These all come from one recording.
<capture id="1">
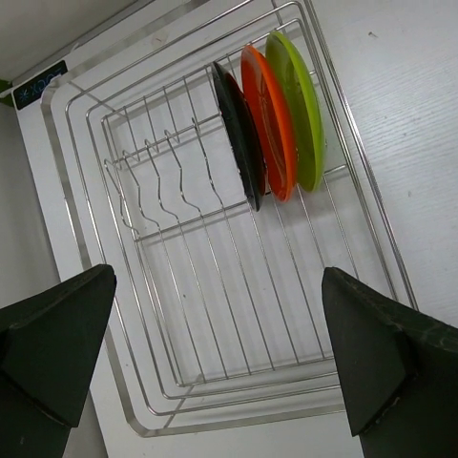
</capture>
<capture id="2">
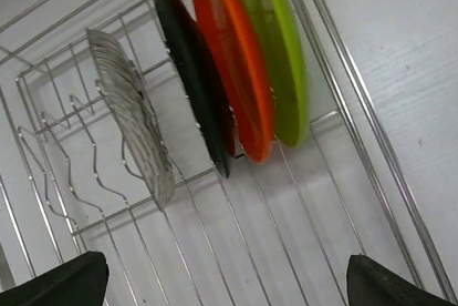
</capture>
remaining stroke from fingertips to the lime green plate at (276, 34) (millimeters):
156
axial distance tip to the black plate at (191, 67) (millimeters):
152
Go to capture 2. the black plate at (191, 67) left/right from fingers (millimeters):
25 to the left
